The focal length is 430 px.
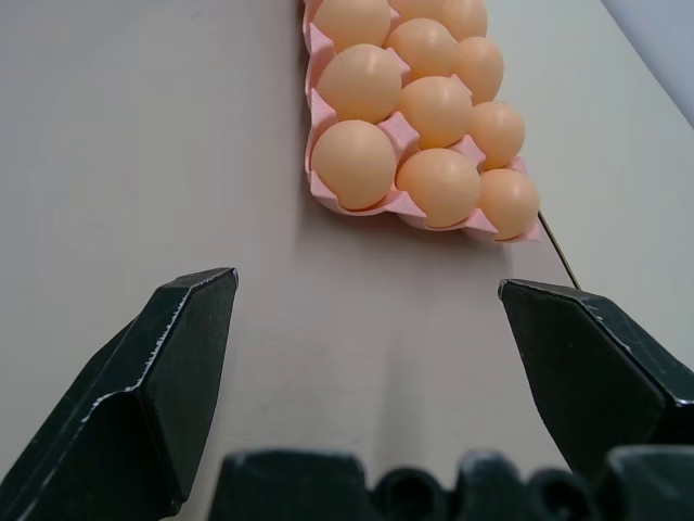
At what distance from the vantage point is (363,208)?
0.628 ft

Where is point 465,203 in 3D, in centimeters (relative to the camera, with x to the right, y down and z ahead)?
(5.8, -2.6, 20.0)

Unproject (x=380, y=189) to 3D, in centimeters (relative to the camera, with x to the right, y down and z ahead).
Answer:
(1.7, -3.0, 18.5)

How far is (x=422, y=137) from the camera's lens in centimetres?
22.0

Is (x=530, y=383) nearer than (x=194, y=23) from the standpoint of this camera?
Yes

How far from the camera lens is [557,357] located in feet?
0.260

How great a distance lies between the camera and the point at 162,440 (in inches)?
2.41

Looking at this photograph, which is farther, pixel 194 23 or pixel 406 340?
pixel 194 23

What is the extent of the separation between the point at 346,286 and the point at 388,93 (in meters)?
0.095

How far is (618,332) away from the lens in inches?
2.61

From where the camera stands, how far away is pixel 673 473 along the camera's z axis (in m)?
0.049

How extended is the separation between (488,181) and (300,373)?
0.139 metres

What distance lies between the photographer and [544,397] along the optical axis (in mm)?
84

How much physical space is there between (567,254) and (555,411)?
0.744ft

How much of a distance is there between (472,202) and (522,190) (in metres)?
0.037

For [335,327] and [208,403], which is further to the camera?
[335,327]

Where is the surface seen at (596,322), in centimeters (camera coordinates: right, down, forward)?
(4.2, 1.0, 6.9)

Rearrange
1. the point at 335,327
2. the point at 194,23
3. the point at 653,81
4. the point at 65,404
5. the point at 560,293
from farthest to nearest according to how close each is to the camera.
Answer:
the point at 653,81 > the point at 194,23 > the point at 335,327 > the point at 560,293 > the point at 65,404

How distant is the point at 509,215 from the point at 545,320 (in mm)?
146

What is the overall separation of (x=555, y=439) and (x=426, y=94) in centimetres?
18.1

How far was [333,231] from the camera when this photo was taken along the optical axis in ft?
0.678

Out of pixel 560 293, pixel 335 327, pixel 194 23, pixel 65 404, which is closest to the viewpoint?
pixel 65 404

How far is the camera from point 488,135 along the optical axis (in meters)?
0.234
